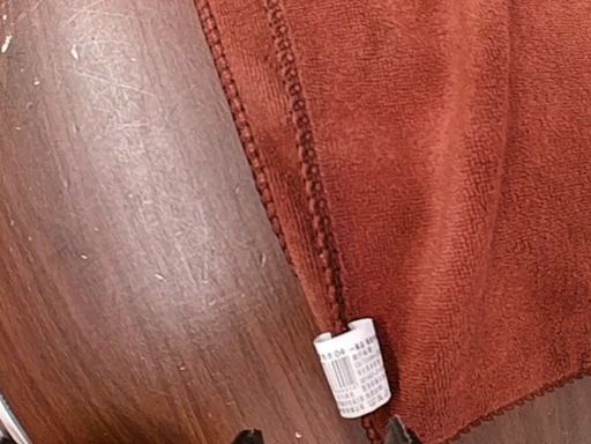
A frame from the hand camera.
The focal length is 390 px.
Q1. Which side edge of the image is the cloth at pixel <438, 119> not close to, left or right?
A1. left

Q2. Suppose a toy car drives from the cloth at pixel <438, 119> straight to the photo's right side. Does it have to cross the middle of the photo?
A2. no

